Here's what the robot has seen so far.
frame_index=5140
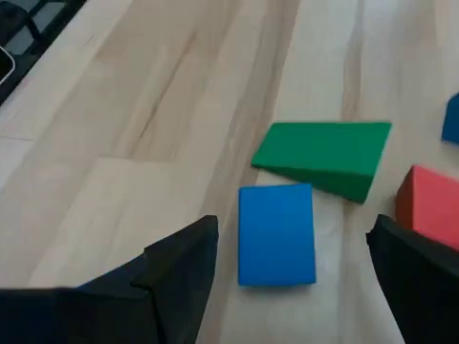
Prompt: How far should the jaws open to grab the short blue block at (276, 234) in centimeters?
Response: 2.9

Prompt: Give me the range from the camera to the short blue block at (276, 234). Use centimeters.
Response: 12.2

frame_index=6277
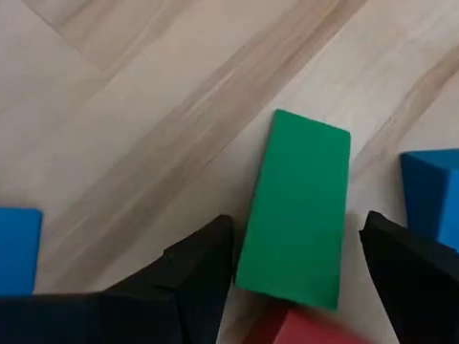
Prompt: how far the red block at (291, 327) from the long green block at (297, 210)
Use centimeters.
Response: 3.2

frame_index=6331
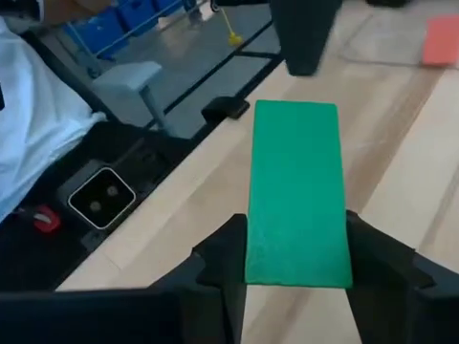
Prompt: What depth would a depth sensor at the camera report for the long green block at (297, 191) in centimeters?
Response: 9.7

